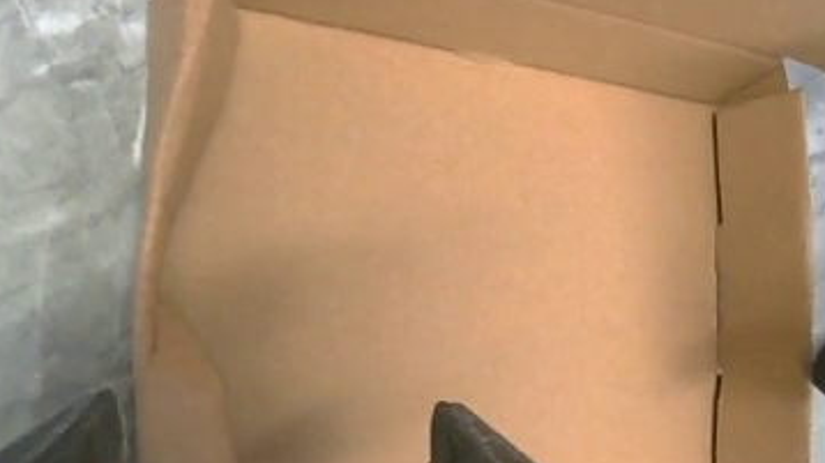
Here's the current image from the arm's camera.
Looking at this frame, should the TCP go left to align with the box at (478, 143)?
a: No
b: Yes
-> a
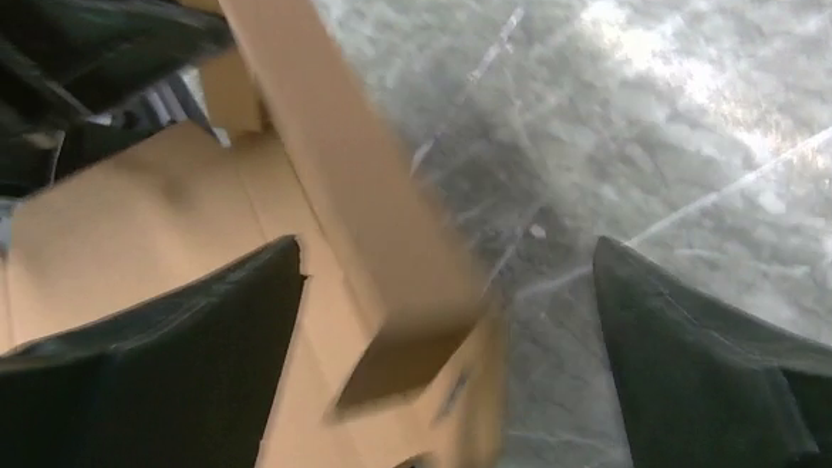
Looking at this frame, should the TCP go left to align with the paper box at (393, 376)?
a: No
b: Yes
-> b
